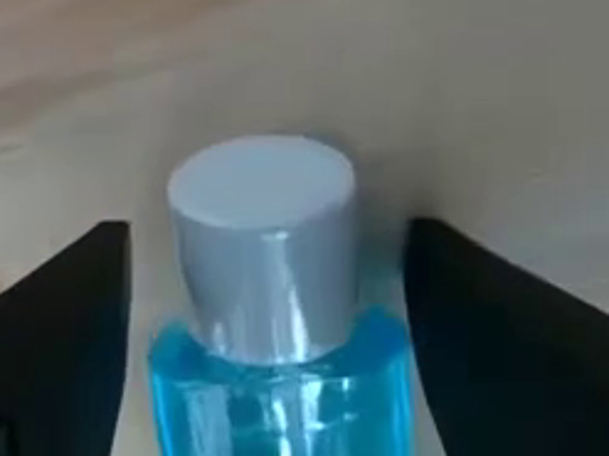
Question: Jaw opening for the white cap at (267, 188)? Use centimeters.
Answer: 2.1 cm.

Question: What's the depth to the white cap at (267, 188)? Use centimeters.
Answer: 9.3 cm.

